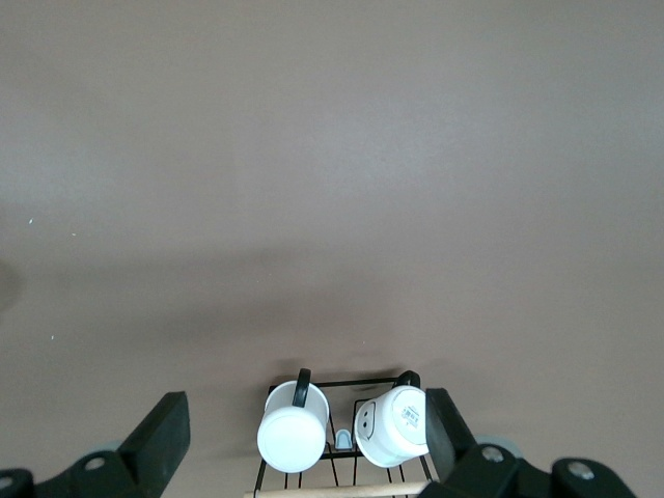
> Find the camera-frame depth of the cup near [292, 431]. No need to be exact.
Maybe 20 inches.
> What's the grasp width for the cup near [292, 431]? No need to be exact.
3 inches wide.
